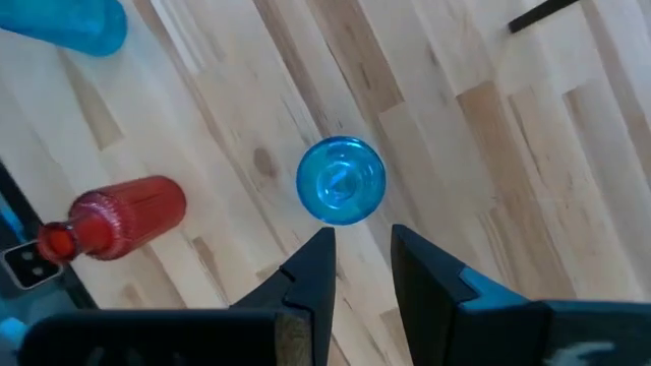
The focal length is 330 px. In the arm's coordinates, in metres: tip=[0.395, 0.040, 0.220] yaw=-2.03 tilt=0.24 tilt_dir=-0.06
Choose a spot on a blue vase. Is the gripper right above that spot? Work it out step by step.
Blue vase: pixel (342, 180)
Going straight down, the gripper lands at: (364, 182)
Offset right in the image ~ -0.017 m
Offset up in the image ~ 0.002 m
Image right, in the arm's axes = (cos(yaw), sin(yaw)) = (cos(-2.03), sin(-2.03)) = (-0.443, -0.896)
Image up, in the arm's axes = (-sin(yaw), cos(yaw)) = (0.896, -0.443)
Move = offset right * image right + offset up * image up = -0.017 * (-0.443, -0.896) + 0.002 * (0.896, -0.443) = (0.009, 0.014) m
Target = tip + move = (0.395, 0.040) + (0.009, 0.014) = (0.404, 0.054) m
Distance to move = sqrt(0.009**2 + 0.014**2) = 0.017 m
Lined up (within 0.02 m)? 0.017 < 0.02, so yes
